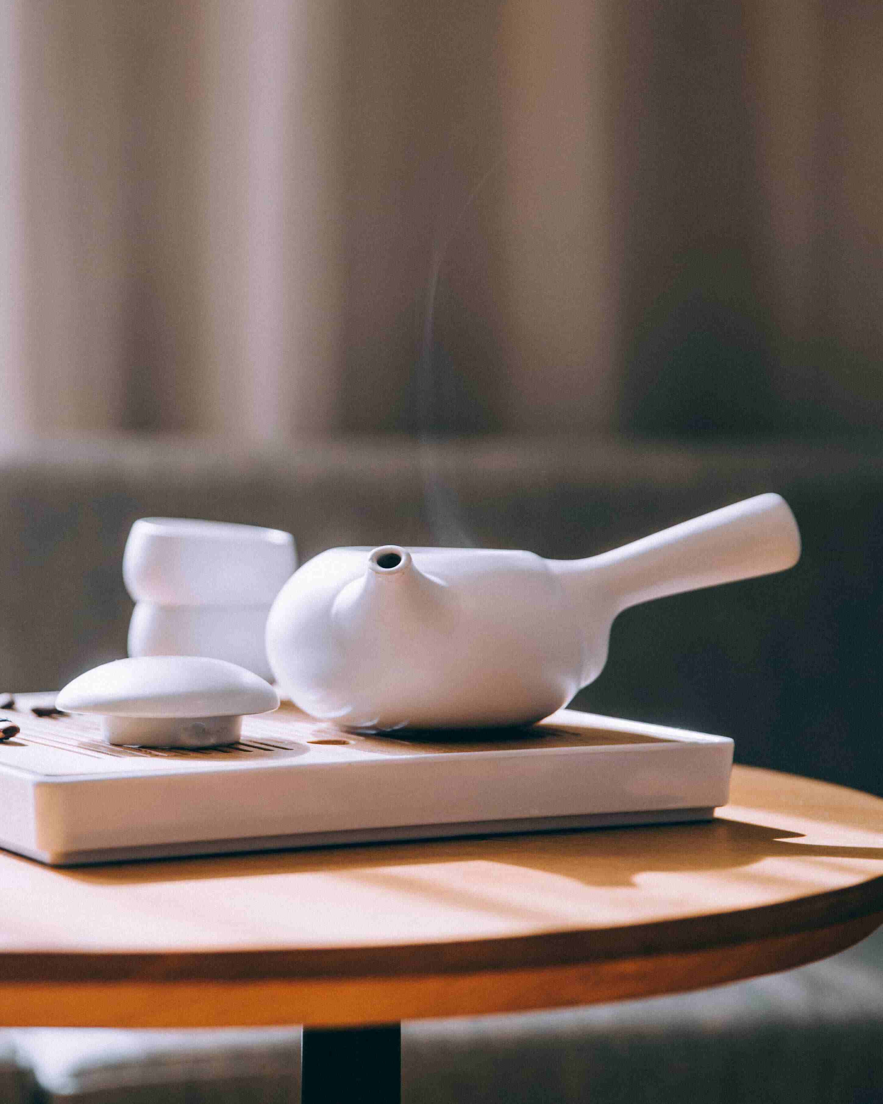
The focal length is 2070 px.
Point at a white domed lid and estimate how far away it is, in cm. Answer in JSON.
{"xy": [169, 689], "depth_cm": 60.7}
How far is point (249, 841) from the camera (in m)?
0.581
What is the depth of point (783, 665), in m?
1.065
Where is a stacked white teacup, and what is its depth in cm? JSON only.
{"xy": [204, 588], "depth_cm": 80.2}
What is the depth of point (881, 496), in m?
1.067
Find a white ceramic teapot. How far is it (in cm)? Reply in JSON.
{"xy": [488, 618], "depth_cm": 63.7}
